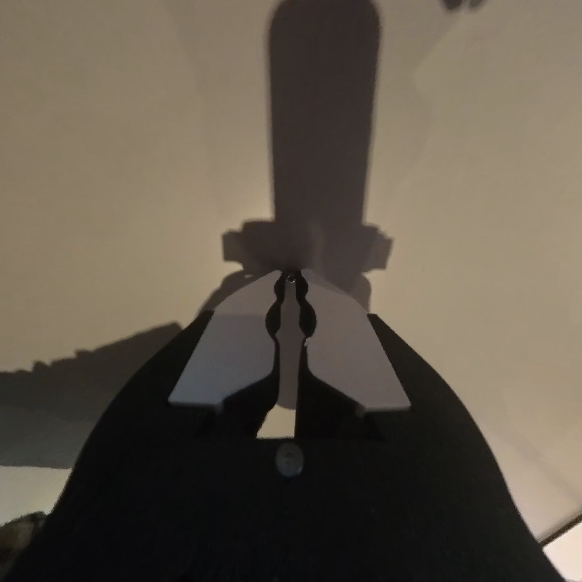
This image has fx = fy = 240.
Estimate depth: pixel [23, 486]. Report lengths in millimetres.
243 mm.
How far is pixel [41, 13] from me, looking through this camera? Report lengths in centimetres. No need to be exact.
11 cm.
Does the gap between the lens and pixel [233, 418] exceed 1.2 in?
Yes.
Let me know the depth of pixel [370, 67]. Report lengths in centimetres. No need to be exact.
11 cm.
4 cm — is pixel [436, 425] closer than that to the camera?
No.
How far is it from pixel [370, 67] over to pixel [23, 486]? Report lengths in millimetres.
442 mm.
